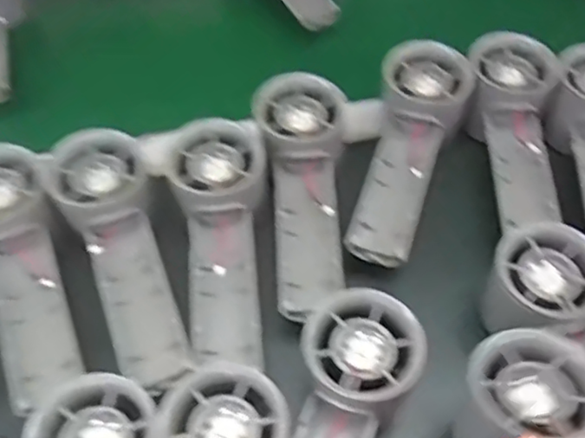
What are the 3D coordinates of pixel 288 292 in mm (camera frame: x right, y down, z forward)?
(-2, 41, 359)

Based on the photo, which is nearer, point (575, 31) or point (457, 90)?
point (457, 90)

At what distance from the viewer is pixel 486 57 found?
16.93 inches

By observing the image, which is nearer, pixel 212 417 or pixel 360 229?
pixel 212 417

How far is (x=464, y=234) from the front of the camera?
1.276 feet

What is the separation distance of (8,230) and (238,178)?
13.3cm

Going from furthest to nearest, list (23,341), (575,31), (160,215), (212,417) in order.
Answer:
(575,31), (160,215), (23,341), (212,417)

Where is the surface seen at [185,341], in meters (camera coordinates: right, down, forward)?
(-0.056, 0.065, 0.341)

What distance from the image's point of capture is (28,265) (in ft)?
1.216

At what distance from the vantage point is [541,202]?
1.263 feet

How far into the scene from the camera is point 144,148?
1.270 ft

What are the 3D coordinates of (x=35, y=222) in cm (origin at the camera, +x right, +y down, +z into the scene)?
(-14.8, 0.2, 37.4)

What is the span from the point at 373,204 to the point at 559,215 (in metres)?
0.111

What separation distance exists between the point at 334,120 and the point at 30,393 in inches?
9.17

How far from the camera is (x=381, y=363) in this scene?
316 mm

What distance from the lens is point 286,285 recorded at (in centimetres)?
36.2

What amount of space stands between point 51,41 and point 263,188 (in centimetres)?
65.7

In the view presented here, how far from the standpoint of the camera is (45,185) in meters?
0.369

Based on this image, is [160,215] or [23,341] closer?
[23,341]

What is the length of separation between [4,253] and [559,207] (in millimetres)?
330

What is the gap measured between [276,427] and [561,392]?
0.424 feet

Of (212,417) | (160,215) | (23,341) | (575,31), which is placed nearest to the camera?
(212,417)

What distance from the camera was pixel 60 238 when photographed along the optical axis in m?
0.384
